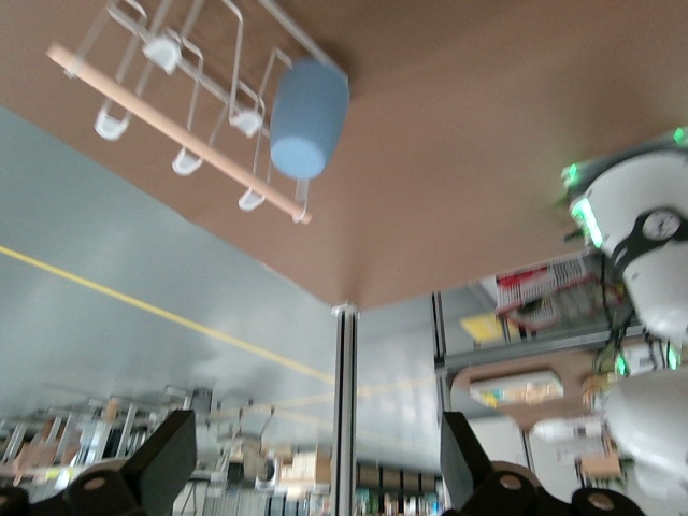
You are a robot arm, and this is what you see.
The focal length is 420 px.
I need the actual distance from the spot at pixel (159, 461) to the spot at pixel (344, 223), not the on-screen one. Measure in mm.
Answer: roughly 634 mm
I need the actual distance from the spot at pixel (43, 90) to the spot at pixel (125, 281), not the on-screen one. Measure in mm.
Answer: roughly 2345 mm
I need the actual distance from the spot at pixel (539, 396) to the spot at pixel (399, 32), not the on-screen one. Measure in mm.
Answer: roughly 1437 mm
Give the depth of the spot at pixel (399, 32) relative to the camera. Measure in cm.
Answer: The spot at pixel (399, 32) sits about 44.5 cm away.
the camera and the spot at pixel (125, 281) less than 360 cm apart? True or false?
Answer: True.
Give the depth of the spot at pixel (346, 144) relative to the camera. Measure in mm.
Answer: Approximately 583 mm.
